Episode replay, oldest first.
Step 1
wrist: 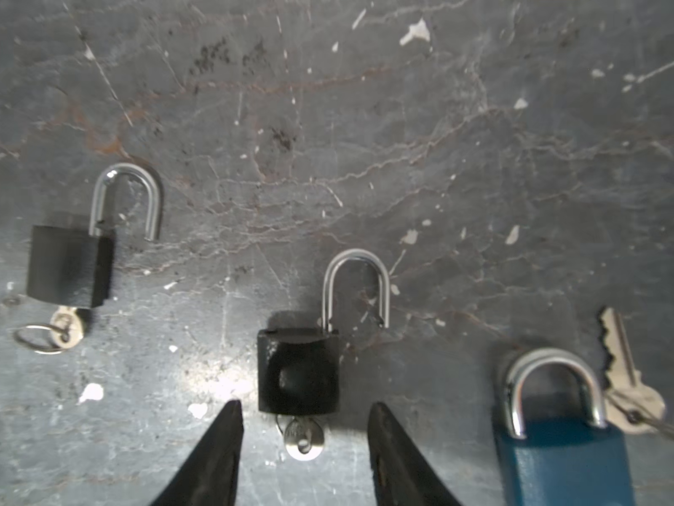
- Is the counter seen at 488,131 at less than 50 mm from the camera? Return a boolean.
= false
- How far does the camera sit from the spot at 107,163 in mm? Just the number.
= 114
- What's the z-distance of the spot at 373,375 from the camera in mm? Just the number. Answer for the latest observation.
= 116
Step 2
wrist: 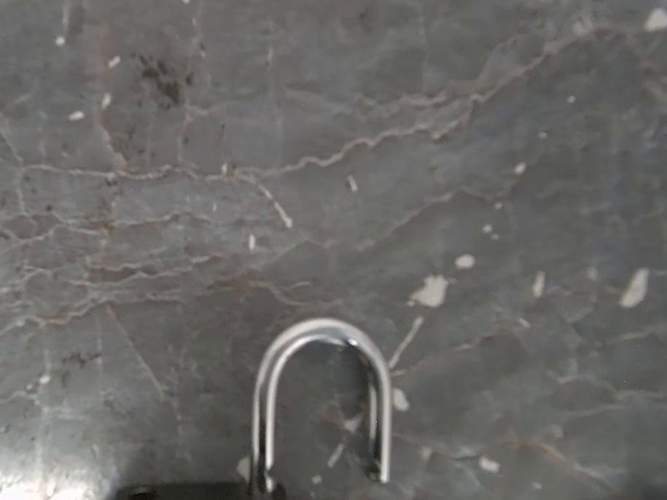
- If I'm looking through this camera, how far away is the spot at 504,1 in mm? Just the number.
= 102
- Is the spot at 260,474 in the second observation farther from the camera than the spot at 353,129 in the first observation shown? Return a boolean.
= false
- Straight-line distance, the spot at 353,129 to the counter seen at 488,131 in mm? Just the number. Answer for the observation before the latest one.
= 50
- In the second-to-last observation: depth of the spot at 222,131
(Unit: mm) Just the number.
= 114
